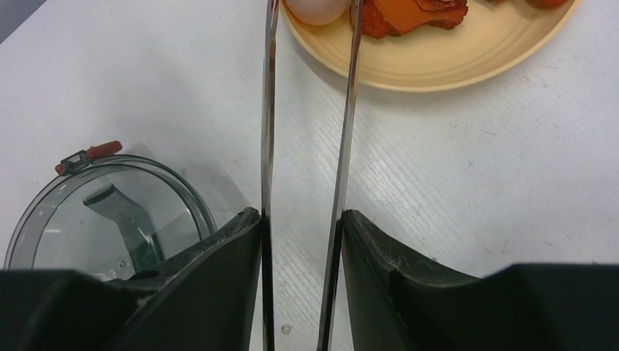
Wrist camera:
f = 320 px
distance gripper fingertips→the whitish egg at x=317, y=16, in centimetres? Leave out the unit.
13.5

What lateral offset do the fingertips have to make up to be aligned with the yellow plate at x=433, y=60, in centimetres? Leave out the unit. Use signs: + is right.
8.9

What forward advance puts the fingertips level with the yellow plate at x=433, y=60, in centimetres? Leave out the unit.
11.4

